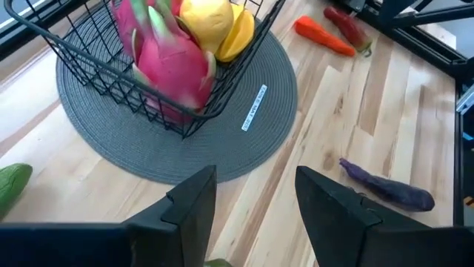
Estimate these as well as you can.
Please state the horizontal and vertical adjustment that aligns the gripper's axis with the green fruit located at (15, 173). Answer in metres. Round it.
Left by 0.24 metres, down by 0.06 metres

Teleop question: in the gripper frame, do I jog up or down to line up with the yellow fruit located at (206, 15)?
Up

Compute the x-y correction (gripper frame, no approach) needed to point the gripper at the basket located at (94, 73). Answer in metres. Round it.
Left by 0.21 metres, up by 0.02 metres

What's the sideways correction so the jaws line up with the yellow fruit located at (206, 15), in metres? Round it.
Left by 0.05 metres

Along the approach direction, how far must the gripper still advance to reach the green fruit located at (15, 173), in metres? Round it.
Around 0.12 metres

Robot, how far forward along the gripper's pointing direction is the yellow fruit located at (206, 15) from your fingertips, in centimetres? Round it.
Around 24 centimetres

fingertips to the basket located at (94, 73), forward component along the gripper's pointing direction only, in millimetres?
Around 246 millimetres

